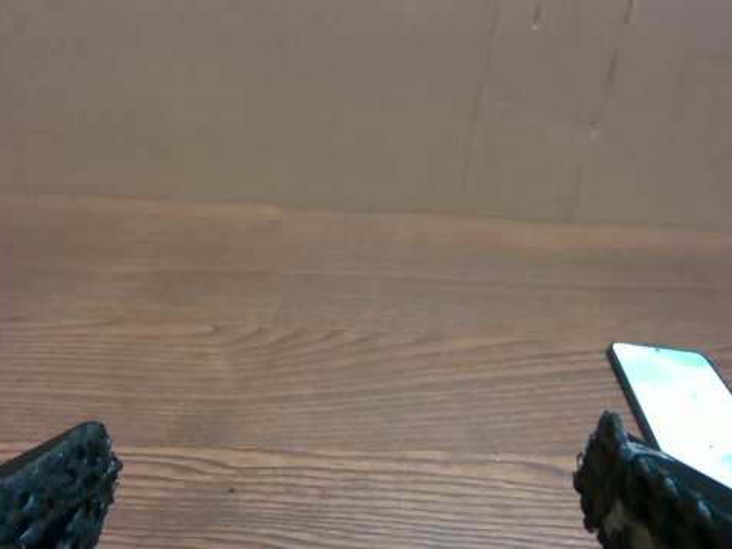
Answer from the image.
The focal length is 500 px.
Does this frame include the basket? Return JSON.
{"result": false}
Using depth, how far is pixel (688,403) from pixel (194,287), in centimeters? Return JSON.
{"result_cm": 40.0}
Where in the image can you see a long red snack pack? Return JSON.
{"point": null}
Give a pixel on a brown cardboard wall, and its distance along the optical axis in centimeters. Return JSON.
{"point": [327, 105], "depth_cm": 56.6}
